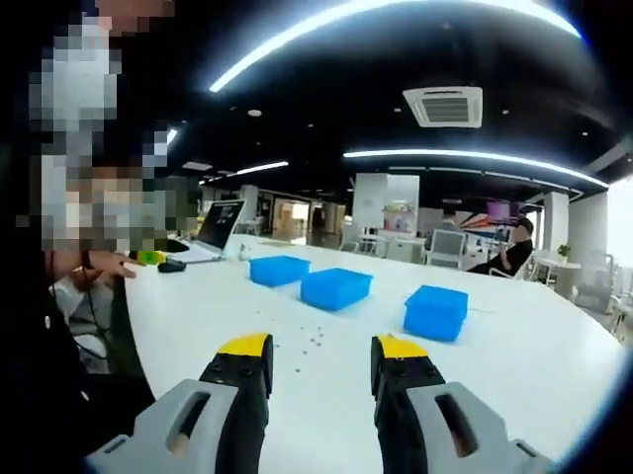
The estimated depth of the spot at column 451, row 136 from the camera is 2.60 m.
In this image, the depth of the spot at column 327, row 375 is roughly 0.22 m.
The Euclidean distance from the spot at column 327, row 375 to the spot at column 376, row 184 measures 4.77 m.
